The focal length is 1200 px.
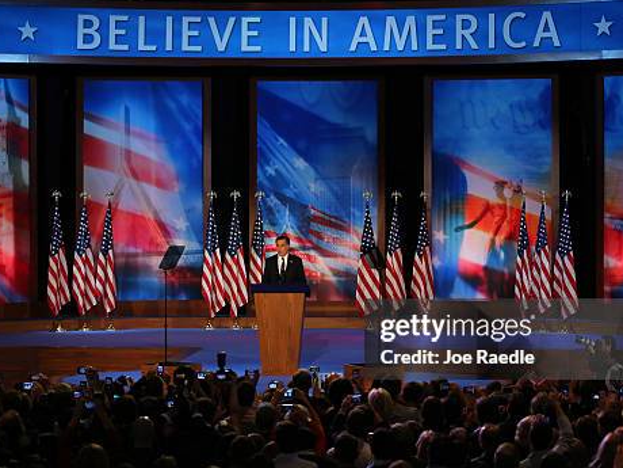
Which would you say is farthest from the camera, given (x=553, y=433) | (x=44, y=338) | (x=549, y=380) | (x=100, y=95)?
(x=100, y=95)

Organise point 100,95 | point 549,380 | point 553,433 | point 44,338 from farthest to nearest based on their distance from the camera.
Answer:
point 100,95, point 44,338, point 549,380, point 553,433

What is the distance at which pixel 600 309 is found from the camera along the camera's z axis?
63.5ft

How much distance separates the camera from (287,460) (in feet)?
20.7

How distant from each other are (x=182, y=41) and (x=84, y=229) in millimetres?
3503

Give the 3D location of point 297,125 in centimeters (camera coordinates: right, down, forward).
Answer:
(-25, -189, 2096)

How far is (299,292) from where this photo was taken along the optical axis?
13150mm

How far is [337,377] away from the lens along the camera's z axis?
9.45 m

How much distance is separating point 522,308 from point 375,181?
1118cm

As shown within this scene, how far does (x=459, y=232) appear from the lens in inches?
807

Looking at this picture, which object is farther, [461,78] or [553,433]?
[461,78]

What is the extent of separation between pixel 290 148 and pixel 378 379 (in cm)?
1176

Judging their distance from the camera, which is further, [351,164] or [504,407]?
[351,164]

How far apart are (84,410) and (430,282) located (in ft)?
40.6

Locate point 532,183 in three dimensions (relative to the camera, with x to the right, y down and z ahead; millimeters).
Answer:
(3752, -849, 20378)

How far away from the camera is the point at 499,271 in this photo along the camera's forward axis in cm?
2032

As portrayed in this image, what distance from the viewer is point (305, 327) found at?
784 inches

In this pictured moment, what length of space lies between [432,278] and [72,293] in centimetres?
595

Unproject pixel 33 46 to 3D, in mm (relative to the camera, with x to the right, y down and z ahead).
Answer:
(-4549, -3055, 19533)

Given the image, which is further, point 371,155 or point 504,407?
point 371,155

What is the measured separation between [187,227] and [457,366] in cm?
1245

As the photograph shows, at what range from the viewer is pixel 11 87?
20.3 m

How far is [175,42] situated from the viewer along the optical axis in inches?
780
